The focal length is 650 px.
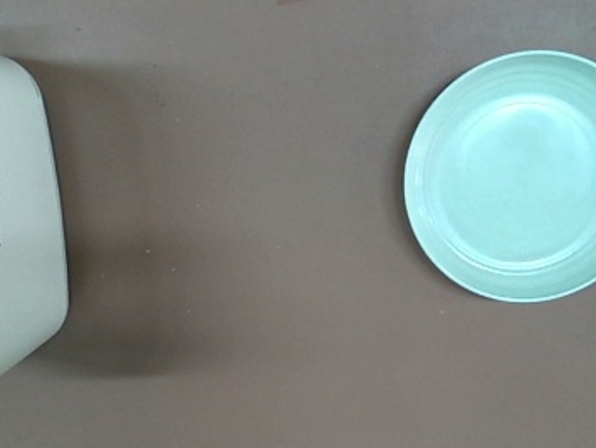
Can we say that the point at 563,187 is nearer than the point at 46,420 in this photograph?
Yes

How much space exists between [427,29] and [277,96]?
0.427 feet

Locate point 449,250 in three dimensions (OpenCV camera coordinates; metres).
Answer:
(0.125, 0.022, 0.538)

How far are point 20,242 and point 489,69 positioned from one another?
0.378 metres

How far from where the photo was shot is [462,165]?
0.532 m

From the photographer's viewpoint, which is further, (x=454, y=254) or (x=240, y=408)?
(x=240, y=408)

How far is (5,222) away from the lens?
17.99 inches

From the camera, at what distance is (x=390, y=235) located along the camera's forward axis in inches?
21.77

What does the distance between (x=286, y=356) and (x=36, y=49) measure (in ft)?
1.105

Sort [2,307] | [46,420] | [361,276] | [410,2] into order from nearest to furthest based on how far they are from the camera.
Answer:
[2,307], [410,2], [361,276], [46,420]

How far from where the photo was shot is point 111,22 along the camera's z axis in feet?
1.768

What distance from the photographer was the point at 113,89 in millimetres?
547

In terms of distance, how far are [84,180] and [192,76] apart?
5.09 inches

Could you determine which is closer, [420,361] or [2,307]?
[2,307]

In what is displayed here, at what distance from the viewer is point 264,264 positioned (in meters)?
0.564

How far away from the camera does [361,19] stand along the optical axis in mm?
526

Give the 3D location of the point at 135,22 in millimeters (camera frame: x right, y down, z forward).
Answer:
(-133, -164, 538)

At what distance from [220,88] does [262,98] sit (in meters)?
0.036

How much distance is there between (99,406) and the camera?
23.46 inches

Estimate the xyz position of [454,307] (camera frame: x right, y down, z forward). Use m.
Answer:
(0.135, 0.073, 0.560)

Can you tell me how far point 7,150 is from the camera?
0.469m

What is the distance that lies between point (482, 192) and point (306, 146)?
0.490 ft

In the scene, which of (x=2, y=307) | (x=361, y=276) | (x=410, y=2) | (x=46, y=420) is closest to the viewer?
(x=2, y=307)
